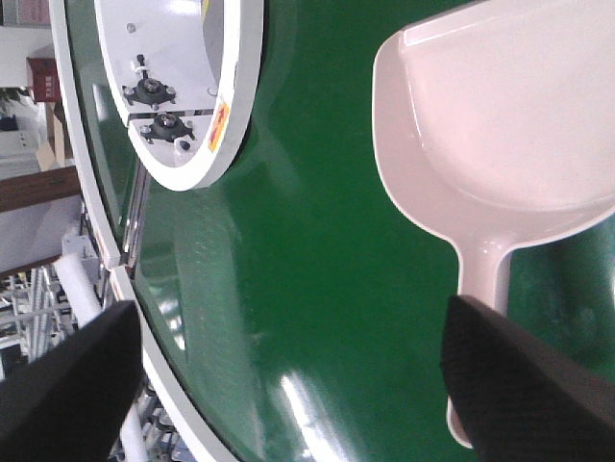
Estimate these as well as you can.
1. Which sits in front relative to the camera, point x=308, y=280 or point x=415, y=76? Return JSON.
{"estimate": "point x=415, y=76"}
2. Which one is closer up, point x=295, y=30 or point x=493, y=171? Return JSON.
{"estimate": "point x=493, y=171"}
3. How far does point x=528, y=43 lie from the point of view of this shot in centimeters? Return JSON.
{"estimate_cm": 31.7}
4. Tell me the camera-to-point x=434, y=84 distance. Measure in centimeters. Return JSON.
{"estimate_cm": 38.2}
